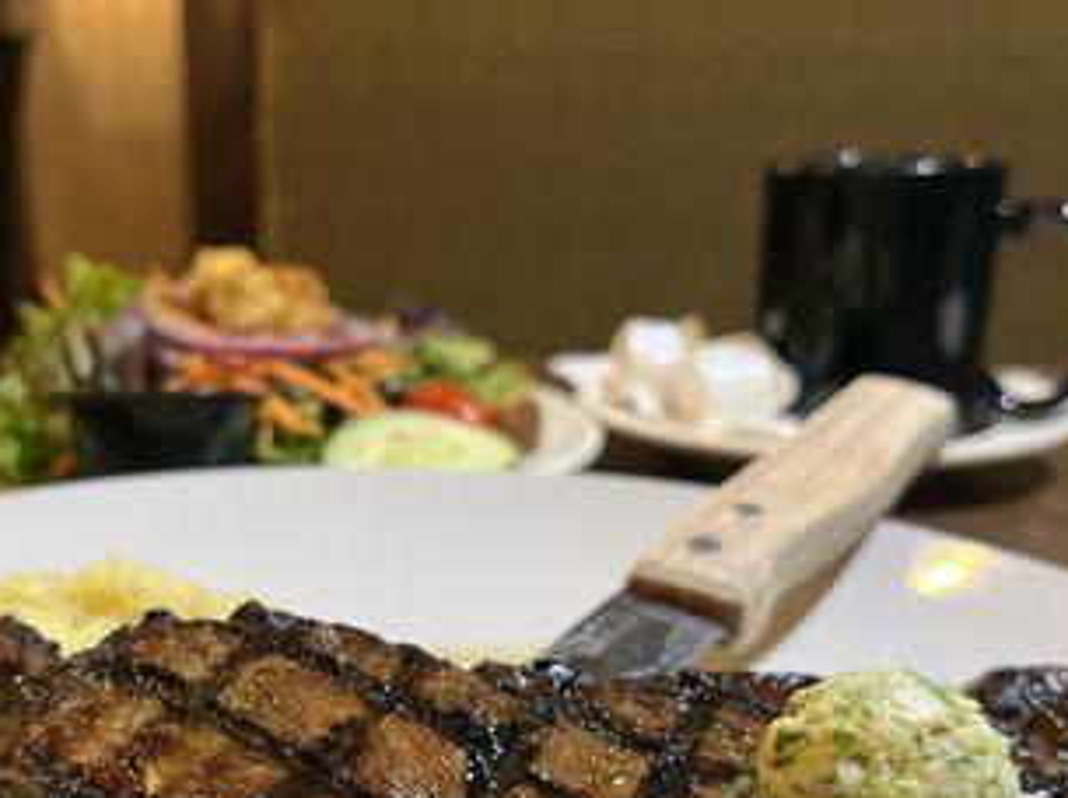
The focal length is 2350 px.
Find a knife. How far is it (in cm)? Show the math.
Position in the image: (765, 533)
Edges: (579, 670), (943, 393)
Size in pixels = √((943 − 579)² + (670 − 393)²) = 457 px
True size ≈ 8.9 cm
Depth = focal length × true size ÷ size in pixels = 2350 × 8.9 ÷ 457 = 45.8 cm
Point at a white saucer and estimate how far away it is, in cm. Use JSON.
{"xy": [782, 421], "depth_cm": 62.4}
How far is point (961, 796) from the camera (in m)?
0.355
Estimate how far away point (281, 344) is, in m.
0.678
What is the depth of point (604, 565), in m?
0.490
